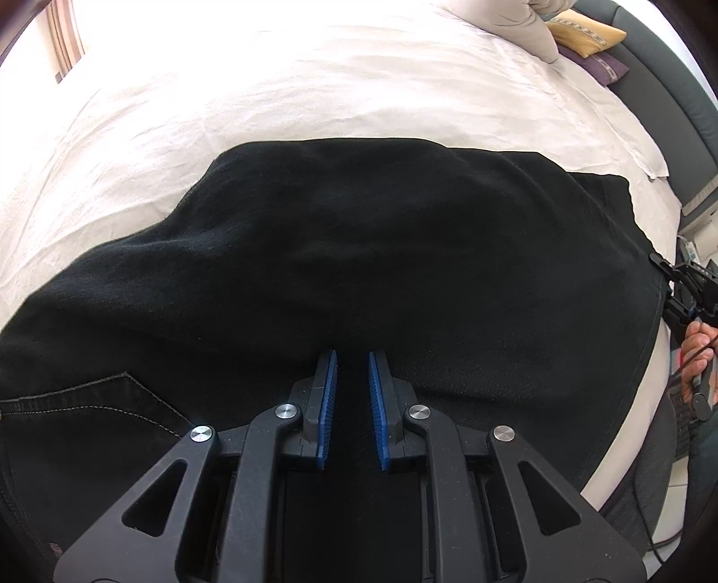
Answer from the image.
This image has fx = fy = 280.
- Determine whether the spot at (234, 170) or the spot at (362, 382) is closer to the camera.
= spot at (362, 382)
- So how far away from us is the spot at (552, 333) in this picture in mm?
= 145
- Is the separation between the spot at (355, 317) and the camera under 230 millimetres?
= Yes
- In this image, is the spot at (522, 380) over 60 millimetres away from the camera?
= Yes
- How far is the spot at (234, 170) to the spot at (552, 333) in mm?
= 222
